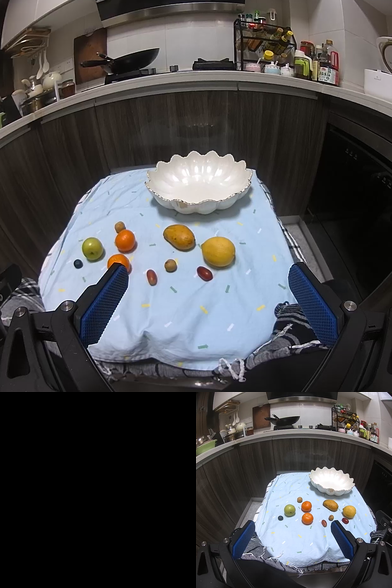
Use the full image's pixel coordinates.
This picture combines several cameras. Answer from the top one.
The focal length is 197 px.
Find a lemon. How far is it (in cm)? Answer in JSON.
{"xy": [218, 251], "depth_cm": 33.1}
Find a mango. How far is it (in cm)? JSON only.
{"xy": [179, 237], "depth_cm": 38.1}
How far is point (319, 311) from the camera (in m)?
0.069
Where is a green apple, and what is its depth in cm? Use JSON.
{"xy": [92, 248], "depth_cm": 34.6}
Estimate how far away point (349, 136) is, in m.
0.556
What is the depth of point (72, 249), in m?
0.378
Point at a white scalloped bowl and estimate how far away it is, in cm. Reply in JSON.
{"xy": [199, 186], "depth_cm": 58.3}
